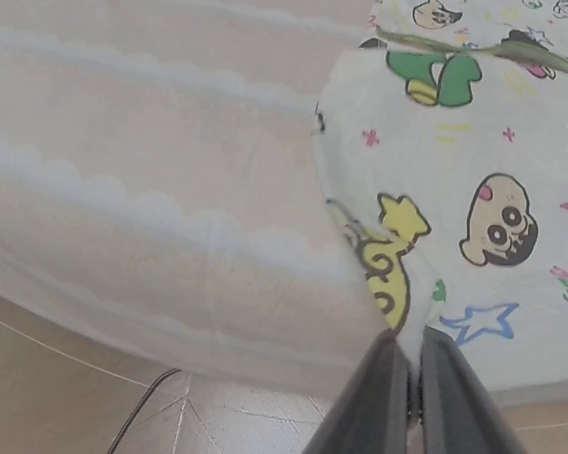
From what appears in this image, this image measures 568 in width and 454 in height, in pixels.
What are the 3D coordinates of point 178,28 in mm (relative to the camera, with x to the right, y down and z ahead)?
(-76, -123, 218)

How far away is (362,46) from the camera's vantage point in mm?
195

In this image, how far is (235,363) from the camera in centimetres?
22.6

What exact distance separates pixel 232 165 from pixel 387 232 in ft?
0.252

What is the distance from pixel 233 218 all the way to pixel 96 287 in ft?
0.336

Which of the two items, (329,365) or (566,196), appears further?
(329,365)

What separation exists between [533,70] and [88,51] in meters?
0.273

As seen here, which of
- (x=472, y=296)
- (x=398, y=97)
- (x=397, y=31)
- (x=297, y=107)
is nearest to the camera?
(x=472, y=296)

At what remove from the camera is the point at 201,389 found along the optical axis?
0.530 meters

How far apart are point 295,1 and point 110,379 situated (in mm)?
564

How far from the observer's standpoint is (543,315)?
109 millimetres

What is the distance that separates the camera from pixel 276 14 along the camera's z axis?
22.3 cm

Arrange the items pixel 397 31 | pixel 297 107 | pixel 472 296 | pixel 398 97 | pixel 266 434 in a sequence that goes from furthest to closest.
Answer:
1. pixel 266 434
2. pixel 397 31
3. pixel 297 107
4. pixel 398 97
5. pixel 472 296

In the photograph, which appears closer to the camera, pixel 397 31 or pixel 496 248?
pixel 496 248

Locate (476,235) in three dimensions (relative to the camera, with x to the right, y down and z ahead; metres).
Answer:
(0.074, 0.006, 0.129)

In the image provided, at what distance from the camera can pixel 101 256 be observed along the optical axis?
0.183 metres

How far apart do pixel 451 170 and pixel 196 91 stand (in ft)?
0.445

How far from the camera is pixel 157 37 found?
0.214 metres

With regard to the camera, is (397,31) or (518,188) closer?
(518,188)

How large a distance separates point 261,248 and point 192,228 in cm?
3.1

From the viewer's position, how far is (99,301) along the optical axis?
0.215 metres

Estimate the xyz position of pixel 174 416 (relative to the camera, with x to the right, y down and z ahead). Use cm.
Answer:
(-16.5, 26.6, 51.5)

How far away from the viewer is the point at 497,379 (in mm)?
96
